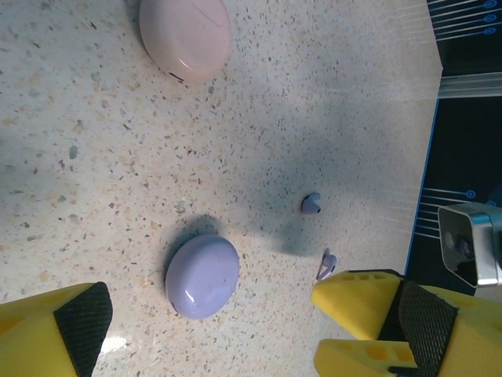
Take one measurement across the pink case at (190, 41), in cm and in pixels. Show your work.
True span ≈ 4.5 cm
Opposite edges: (142, 41), (230, 41)
Apparent span = 230 − 142 = 88 px
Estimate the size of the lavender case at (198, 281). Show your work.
True span ≈ 4.7 cm
Opposite edges: (182, 315), (221, 237)
Apparent span = √((221 − 182)² + (315 − 237)²) = 87 px
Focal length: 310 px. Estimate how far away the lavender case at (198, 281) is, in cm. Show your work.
Distance from the camera = focal length × true span ÷ apparent span = 310 × 4.7 ÷ 87 = 16.7 cm
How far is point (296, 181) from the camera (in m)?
0.27
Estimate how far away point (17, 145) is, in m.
0.11
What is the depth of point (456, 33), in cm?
58.1
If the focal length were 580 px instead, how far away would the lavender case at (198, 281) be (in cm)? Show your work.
Distance from the camera = focal length × true span ÷ apparent span = 580 × 4.7 ÷ 87 = 31.3 cm
